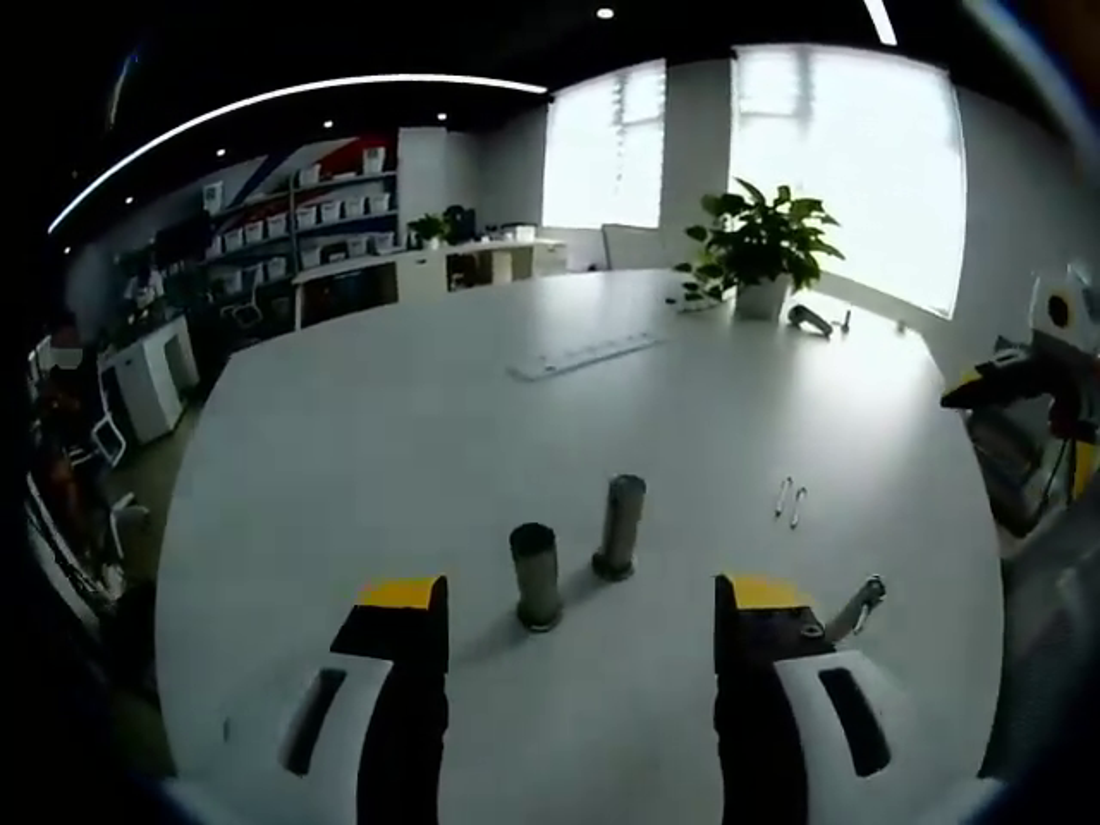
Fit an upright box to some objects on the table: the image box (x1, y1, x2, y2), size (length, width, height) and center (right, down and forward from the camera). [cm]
black cylindrical object: [509, 522, 562, 632]; [2.2, 1.7, 6.4]; [-0.7, 8.1, 15.8] cm
black cylindrical object: [593, 474, 646, 581]; [1.9, 1.9, 6.4]; [3.6, 6.6, 18.4] cm

